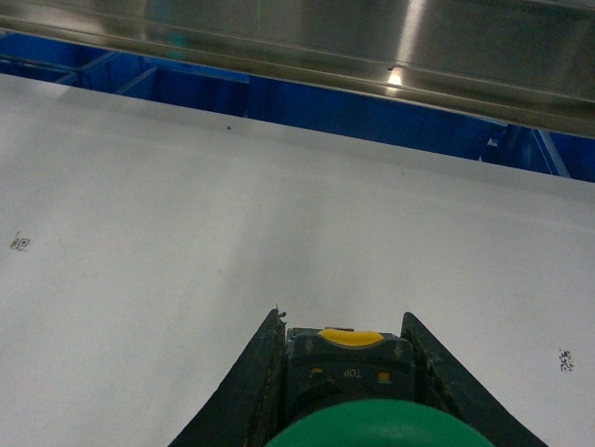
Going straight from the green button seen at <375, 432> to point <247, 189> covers 35.3 centimetres.
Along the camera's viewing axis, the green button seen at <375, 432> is 5.5 centimetres out.
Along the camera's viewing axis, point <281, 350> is 8.2 centimetres out.
